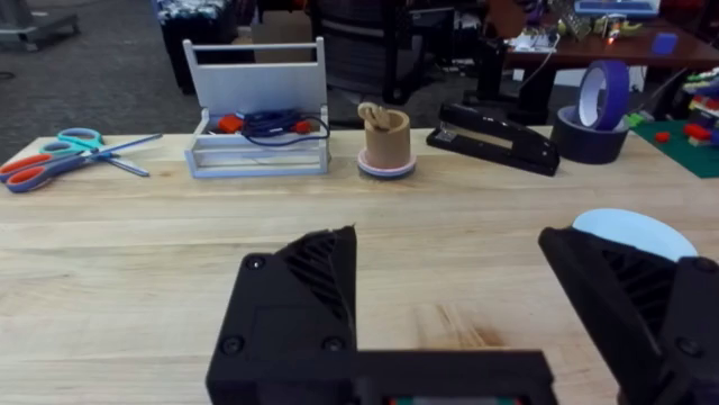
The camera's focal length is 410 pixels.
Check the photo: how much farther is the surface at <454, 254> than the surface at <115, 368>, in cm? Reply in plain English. Estimated 9.9cm.
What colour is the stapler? The stapler is black.
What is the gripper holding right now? Nothing, it's empty
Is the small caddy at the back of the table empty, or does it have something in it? It has something in it, including a dark cable and some red-orange items.
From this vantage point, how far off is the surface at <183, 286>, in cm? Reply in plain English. Around 39.5cm.
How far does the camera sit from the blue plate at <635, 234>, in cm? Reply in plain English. I'd estimate 44.1cm.
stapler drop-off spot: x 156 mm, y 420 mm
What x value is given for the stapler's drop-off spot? 156 mm
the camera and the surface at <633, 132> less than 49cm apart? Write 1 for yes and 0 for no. 0
